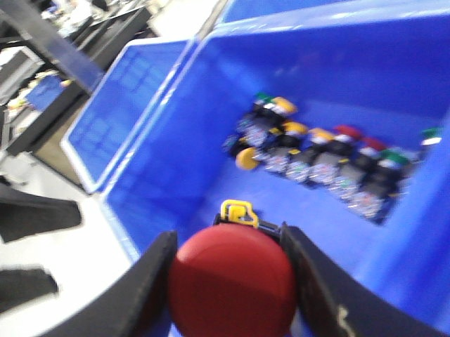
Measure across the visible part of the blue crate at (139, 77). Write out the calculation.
Actual span ≈ 32.4 cm
Edge pixels: (77, 173), (164, 39)
Span in pixels = √((164 − 77)² + (173 − 39)²) = 160 px
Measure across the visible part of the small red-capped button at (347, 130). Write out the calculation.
Actual span ≈ 3.2 cm
Edge pixels: (337, 126), (361, 136)
Span in pixels = √((361 − 337)² + (136 − 126)²) = 26 px
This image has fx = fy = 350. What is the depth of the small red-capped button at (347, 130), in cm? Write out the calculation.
Distance = focal length × actual span / span in pixels = 350 × 3.2 / 26 = 43.1 cm
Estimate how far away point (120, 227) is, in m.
0.450
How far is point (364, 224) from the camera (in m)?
0.395
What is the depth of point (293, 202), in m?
0.483
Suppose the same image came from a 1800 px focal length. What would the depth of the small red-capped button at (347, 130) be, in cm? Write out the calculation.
Distance = focal length × actual span / span in pixels = 1800 × 3.2 / 26 = 221.5 cm
